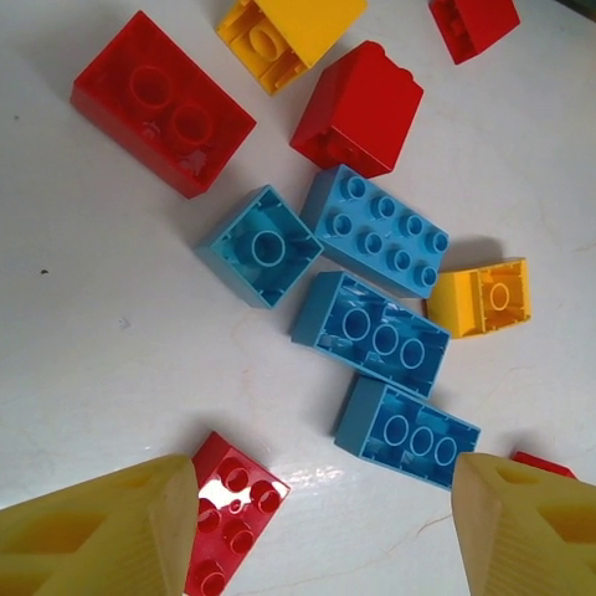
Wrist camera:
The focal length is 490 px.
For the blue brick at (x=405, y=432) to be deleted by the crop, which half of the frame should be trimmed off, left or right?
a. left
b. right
b
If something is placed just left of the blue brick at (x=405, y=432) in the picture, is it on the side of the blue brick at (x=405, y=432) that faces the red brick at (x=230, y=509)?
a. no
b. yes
b
